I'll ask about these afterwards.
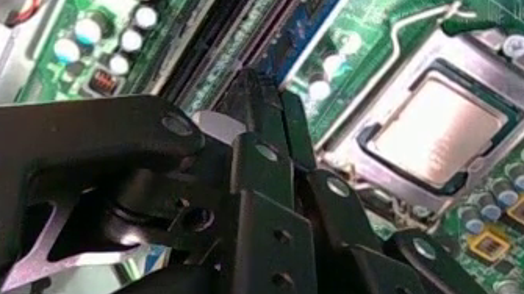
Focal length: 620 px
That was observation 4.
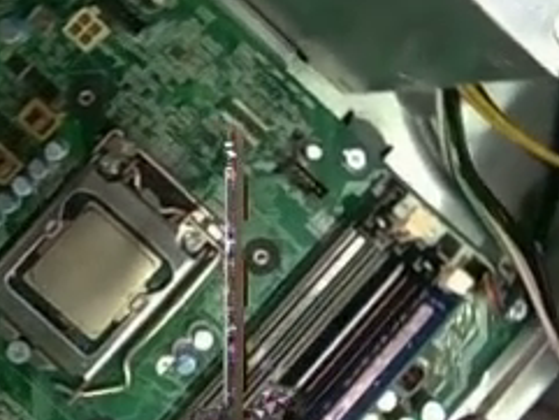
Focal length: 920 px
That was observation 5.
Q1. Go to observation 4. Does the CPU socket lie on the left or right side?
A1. right

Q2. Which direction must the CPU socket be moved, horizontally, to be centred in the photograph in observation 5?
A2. right

